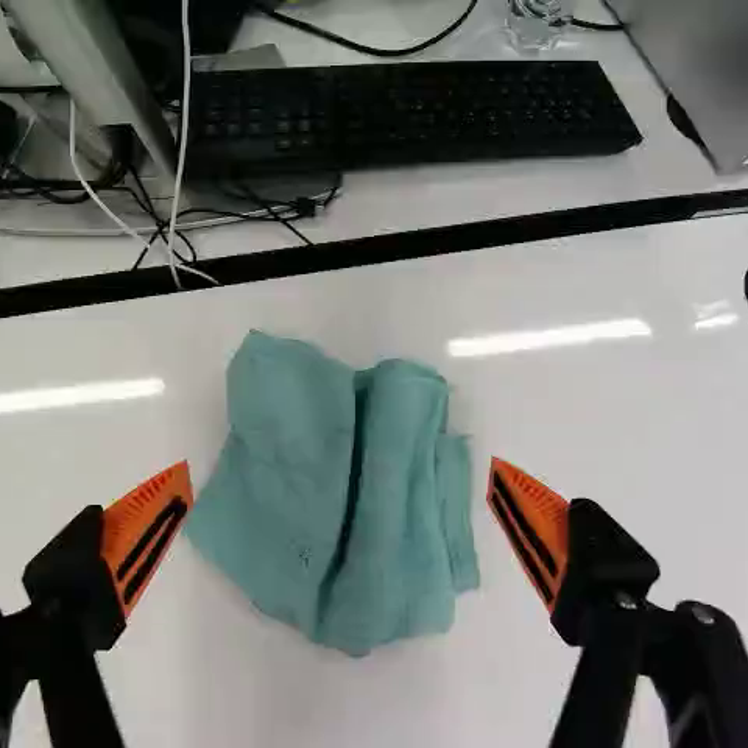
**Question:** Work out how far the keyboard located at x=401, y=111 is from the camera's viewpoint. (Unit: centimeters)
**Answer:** I'd estimate 35.2cm.

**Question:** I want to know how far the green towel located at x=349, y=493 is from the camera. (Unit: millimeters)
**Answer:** It's roughly 272mm from the lens.

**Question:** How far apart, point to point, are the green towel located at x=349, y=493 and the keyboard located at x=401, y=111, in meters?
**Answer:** Estimated: 0.355m.

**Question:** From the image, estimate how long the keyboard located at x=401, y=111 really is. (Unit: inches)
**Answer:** around 16.7in

